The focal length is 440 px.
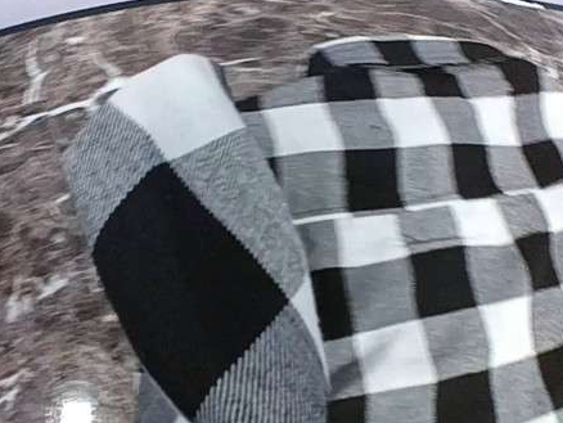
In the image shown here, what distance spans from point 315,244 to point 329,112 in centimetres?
8.4

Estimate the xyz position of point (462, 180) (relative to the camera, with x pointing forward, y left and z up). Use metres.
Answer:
(0.275, -0.119, 0.021)

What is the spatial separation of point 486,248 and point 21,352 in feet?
0.94

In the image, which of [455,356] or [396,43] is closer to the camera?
[455,356]

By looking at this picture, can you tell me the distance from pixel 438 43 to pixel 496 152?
10.0 centimetres

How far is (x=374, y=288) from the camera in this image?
9.62 inches

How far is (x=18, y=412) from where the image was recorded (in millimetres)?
198

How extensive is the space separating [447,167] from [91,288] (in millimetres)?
232

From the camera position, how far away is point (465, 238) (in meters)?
0.26

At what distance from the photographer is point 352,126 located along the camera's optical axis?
0.27 m

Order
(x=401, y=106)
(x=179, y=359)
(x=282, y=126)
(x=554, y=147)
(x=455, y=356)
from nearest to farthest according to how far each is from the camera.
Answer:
(x=179, y=359)
(x=455, y=356)
(x=282, y=126)
(x=401, y=106)
(x=554, y=147)

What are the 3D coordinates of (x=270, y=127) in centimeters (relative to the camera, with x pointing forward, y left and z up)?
(26.0, 0.7, 5.0)

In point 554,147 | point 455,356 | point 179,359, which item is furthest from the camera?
point 554,147

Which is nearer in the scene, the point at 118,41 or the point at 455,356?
the point at 455,356

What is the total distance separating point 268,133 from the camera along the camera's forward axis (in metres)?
0.26

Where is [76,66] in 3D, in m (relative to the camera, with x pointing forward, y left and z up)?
(0.298, 0.155, 0.111)

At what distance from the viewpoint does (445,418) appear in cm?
21.3

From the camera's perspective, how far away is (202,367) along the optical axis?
7.1cm

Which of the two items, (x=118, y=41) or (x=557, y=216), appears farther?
(x=118, y=41)

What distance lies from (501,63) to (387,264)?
0.20 meters

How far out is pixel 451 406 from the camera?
216 millimetres

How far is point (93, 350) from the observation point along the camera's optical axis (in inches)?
8.60

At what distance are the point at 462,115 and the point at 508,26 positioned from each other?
172mm
